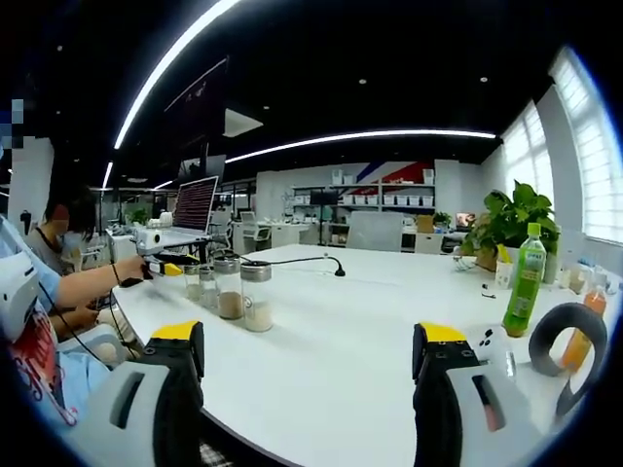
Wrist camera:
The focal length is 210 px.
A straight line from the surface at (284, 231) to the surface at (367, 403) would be 379 centimeters long.
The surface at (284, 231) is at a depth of 391 centimeters.
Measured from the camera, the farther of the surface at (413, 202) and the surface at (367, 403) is the surface at (413, 202).
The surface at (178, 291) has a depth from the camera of 47 centimeters.
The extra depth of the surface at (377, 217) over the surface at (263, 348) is 136 centimeters.
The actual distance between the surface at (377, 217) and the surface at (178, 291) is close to 152 centimeters.
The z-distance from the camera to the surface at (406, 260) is 94 centimeters.
